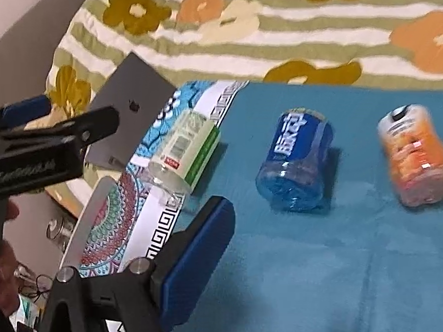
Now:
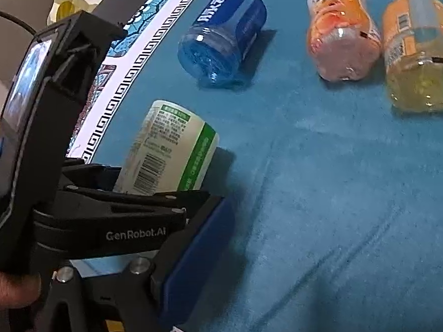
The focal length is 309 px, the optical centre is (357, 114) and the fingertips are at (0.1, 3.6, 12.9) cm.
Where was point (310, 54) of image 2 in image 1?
[396, 185]
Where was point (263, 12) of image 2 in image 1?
[331, 134]
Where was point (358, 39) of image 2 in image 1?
[442, 176]
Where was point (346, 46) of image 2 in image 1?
[432, 182]
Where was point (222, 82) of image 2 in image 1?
[302, 207]
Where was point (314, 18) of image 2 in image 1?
[397, 153]
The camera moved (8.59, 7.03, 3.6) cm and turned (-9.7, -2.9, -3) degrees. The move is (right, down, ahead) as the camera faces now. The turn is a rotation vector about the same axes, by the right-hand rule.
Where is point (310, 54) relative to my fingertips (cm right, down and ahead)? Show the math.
Same point in image 1: (396, 185)
Lens distortion: small
With the camera's turn undone = (396, 185) rotated by (9.7, 2.9, 3) degrees = (409, 134)
Shift in x = 409 - 310 = 99 px
Pixels from centre = 409 - 357 = 52 px
Depth = (focal length * move right - pixels from centre * move ahead) / shift = (309 * 8.59 - 52 * 3.6) / 99 = (2654.31 - 187.2) / 99 = 2467.11 / 99 = 24.9 cm
Right of the camera ~ -3.9 cm
Down from the camera ~ -4.9 cm
From the fingertips = (right, down, depth) - fingertips = (-3.9, -4.9, 24.9) - (0.1, 3.6, 12.9) = (-4.0, -8.5, 12.0) cm
Between the fingers? no
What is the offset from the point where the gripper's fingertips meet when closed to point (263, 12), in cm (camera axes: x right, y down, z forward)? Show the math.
Same point in image 1: (331, 134)
Lens distortion: too large to triangulate
Depth ~ 29.1 cm
Right of the camera ~ -9.5 cm
Down from the camera ~ -10.4 cm
From the fingertips = (right, down, depth) - fingertips = (-9.5, -10.4, 29.1) - (0.1, 3.6, 12.9) = (-9.6, -14.0, 16.2) cm
Between the fingers? no
